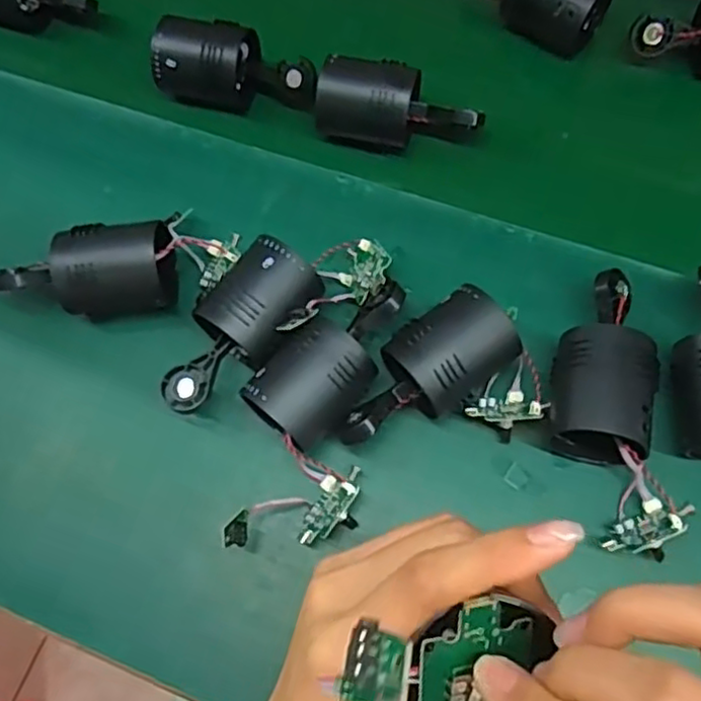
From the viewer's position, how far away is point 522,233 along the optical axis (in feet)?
1.564

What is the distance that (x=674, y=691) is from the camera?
146mm

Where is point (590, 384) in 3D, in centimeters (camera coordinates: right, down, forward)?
(13.2, 1.9, 37.9)

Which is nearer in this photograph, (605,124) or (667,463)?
(667,463)

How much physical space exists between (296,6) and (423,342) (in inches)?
34.67

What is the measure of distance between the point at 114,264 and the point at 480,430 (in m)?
0.246

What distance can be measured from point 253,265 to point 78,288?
0.364ft

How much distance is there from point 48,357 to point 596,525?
14.35 inches

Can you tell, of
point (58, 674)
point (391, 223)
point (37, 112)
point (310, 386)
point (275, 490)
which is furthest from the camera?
point (58, 674)

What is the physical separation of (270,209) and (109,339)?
14.4 centimetres

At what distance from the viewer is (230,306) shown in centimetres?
40.7

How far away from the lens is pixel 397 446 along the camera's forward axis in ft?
1.393

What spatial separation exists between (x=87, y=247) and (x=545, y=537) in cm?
34.3

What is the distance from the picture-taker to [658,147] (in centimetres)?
55.0

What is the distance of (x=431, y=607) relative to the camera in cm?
18.1

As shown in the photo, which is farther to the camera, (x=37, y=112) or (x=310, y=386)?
(x=37, y=112)

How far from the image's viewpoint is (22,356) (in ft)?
1.506

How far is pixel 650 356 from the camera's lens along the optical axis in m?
0.395

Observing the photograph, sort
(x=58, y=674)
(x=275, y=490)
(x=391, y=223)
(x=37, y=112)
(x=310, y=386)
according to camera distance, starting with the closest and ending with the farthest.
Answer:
(x=310, y=386), (x=275, y=490), (x=391, y=223), (x=37, y=112), (x=58, y=674)

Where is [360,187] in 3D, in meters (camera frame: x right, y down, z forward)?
(0.007, -0.118, 0.497)

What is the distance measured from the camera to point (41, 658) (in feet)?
3.619

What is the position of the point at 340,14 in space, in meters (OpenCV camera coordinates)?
(-0.015, -0.527, 1.077)

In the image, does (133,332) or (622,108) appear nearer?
(133,332)
